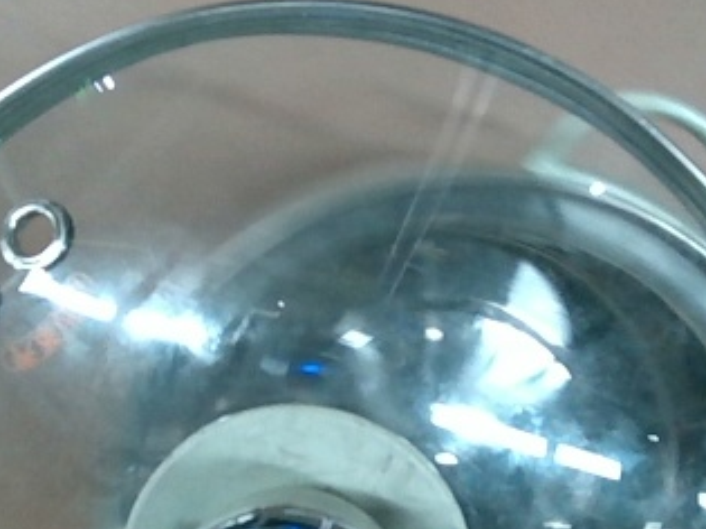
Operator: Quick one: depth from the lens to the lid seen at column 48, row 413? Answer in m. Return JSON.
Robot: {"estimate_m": 0.222}
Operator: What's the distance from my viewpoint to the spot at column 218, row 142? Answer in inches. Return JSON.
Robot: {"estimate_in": 14.1}
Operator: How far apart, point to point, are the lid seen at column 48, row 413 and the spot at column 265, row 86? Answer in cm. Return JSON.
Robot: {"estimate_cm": 18.5}
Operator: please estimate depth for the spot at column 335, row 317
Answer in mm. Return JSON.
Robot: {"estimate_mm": 218}
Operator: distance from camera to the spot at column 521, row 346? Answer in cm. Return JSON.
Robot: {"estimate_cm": 21.3}
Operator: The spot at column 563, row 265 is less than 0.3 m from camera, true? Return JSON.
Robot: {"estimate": true}
